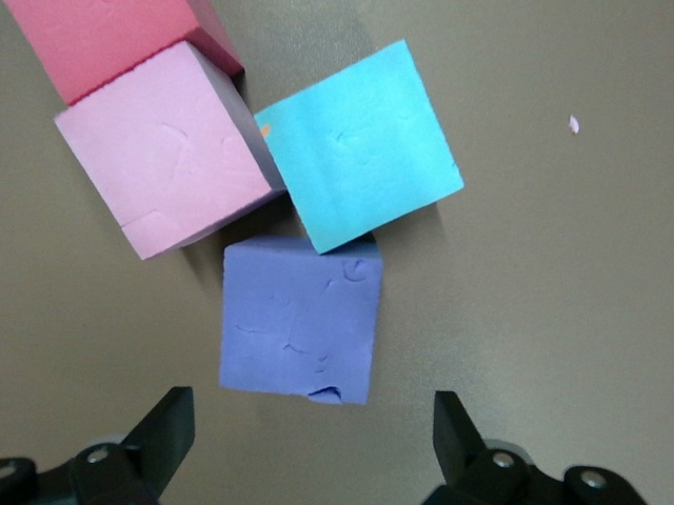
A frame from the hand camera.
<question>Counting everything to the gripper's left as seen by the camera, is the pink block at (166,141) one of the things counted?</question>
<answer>Yes</answer>
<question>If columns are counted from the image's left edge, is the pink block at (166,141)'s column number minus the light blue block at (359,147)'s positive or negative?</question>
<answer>Negative</answer>
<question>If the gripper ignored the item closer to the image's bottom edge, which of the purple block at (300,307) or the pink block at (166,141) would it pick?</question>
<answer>The pink block</answer>
